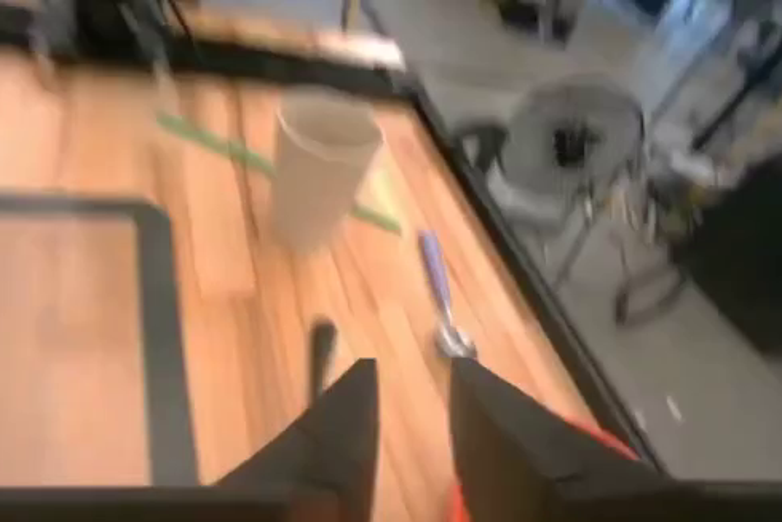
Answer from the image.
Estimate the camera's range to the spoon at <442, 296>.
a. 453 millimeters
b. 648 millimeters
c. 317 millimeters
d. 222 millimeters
a. 453 millimeters
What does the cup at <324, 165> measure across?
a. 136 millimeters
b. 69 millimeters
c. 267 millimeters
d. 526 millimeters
b. 69 millimeters
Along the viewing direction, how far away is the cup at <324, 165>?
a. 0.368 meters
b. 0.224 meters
a. 0.368 meters
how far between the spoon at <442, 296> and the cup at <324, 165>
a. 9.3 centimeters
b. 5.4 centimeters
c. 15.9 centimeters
c. 15.9 centimeters
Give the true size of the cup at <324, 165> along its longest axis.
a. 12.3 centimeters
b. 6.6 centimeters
a. 12.3 centimeters
